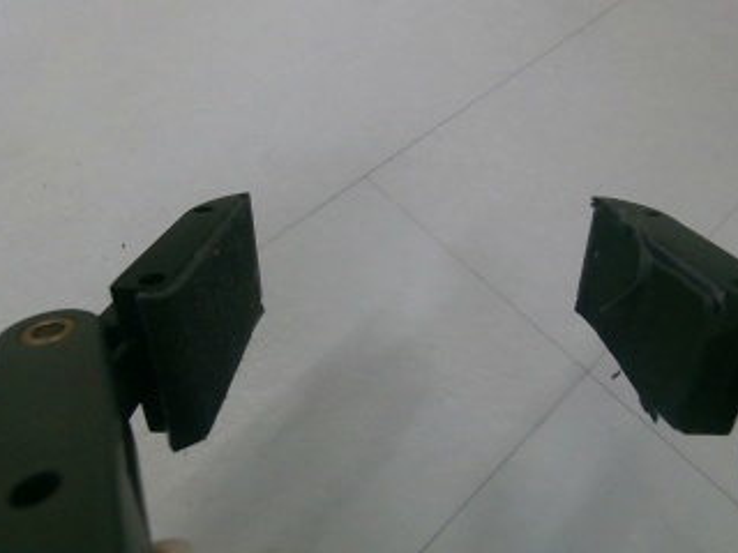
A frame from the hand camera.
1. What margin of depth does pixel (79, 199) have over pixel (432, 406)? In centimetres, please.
3.5
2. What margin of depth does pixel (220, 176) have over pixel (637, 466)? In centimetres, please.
4.9
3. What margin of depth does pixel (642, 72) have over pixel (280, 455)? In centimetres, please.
6.7
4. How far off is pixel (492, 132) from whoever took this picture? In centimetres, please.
18.0
